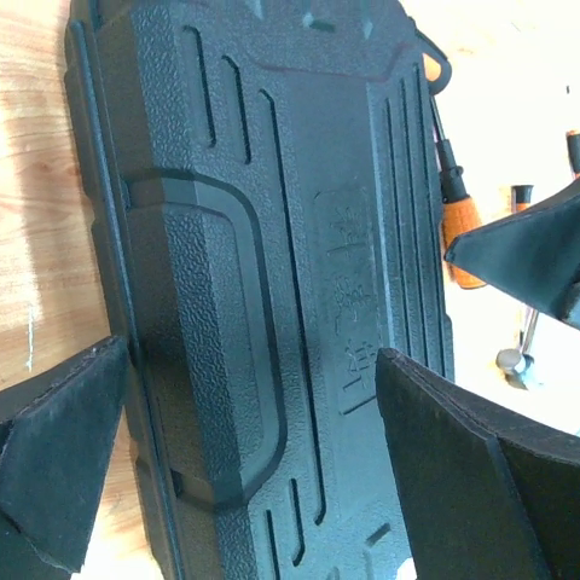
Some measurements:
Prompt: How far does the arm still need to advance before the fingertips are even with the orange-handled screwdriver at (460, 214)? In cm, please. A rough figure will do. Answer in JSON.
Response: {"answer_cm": 17}

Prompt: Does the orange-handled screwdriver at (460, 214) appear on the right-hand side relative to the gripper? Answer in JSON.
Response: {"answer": true}

